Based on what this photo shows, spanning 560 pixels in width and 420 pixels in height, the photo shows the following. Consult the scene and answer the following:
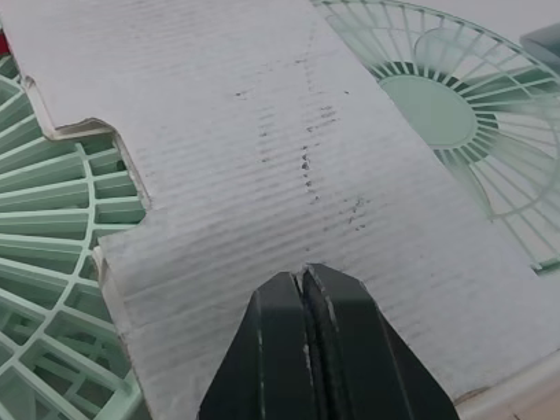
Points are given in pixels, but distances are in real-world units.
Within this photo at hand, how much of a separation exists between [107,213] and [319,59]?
0.236ft

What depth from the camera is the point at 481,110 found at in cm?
15.6

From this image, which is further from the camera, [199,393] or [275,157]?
[275,157]

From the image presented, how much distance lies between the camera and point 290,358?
2.67 inches

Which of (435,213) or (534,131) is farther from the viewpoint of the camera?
(534,131)

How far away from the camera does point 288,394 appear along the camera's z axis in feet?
0.207

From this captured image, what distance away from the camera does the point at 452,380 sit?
0.099 metres

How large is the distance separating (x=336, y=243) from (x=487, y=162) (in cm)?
5.3

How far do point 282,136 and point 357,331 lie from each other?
68 millimetres

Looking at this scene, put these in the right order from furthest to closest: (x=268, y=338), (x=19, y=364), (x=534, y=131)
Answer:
(x=534, y=131) > (x=19, y=364) > (x=268, y=338)

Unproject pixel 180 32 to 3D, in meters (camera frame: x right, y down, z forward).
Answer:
(-0.027, -0.047, 0.147)

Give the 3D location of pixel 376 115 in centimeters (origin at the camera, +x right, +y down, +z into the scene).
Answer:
(2.4, -2.3, 14.0)

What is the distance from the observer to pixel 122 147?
122 mm

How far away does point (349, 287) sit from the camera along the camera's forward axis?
3.32 inches

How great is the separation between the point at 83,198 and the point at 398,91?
0.089 metres

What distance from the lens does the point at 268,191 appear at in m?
0.119

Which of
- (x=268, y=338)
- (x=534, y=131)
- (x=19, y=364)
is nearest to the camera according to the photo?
(x=268, y=338)

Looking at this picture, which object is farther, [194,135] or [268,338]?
[194,135]

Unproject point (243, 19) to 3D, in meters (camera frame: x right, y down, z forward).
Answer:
(-0.010, -0.053, 0.155)

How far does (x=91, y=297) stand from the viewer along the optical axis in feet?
0.363

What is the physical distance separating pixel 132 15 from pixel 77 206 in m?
0.060

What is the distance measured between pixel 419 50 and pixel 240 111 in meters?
0.069

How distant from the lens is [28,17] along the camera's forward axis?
0.139 meters
